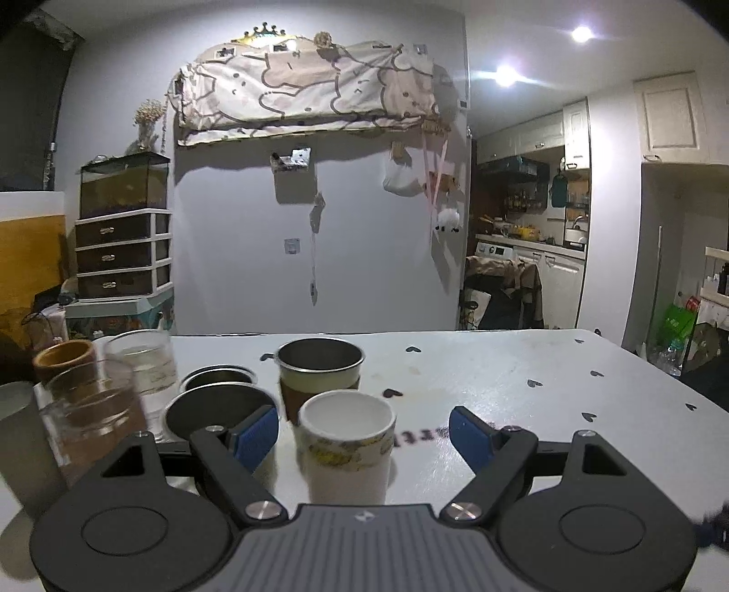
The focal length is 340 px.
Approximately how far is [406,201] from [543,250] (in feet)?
5.036

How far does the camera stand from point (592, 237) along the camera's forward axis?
166.9 cm

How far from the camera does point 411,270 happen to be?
1259 mm

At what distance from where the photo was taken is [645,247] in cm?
131.1

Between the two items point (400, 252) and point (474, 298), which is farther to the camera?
point (474, 298)

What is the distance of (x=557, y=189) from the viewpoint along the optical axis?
2.442m

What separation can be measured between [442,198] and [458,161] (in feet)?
0.540

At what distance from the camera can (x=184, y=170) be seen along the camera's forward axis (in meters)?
1.006

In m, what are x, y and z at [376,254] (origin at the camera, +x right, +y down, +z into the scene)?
(0.045, -0.285, 1.223)

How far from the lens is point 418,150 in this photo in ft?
3.617

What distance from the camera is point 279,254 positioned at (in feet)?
3.852

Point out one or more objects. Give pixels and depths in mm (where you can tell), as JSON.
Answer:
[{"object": "white table", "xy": [524, 378], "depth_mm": 498}, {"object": "brown cup", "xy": [64, 360]}, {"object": "brown sleeve", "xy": [295, 395], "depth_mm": 289}, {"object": "white cup", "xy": [346, 449], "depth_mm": 192}]

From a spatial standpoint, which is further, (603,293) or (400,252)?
(603,293)

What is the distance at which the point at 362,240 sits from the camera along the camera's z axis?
3.932ft

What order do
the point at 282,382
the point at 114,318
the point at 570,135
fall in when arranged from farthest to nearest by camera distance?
the point at 570,135 > the point at 114,318 > the point at 282,382

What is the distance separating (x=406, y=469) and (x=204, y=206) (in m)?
1.137

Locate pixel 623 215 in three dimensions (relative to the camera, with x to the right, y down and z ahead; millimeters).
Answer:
(1425, -644, 1381)

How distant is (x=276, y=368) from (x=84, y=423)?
35.6cm
